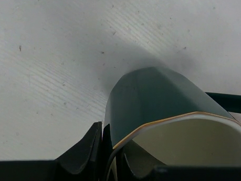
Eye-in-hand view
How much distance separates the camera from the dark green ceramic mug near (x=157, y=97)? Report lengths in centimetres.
approx. 11.3 centimetres
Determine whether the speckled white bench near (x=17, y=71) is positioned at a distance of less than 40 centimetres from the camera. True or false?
true
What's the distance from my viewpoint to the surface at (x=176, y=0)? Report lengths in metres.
approx. 0.184 metres
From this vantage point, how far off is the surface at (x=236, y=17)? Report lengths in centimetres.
approx. 19.8 centimetres
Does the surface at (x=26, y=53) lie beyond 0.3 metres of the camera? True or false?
false
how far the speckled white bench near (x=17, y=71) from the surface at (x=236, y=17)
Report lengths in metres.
approx. 0.209 metres
